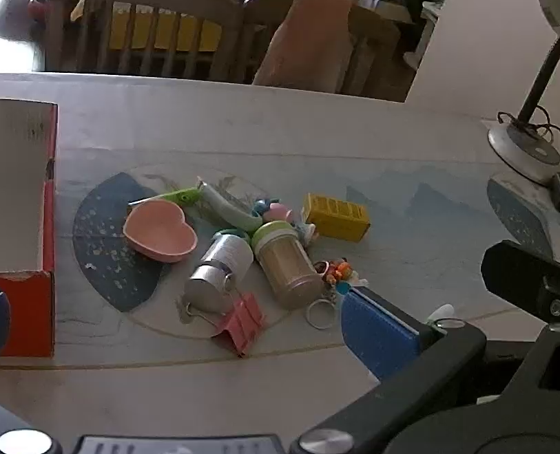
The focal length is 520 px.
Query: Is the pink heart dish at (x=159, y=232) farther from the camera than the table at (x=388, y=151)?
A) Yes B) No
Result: B
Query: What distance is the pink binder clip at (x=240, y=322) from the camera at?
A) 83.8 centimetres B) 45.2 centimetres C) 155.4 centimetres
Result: B
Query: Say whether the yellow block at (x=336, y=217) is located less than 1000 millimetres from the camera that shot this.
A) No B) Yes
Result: B
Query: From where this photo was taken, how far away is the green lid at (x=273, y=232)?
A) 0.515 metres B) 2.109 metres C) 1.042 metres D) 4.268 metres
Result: A
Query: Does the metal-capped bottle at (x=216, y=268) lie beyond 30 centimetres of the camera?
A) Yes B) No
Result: A
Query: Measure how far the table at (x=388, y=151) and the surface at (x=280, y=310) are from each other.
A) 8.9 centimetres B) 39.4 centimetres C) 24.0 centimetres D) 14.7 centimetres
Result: B
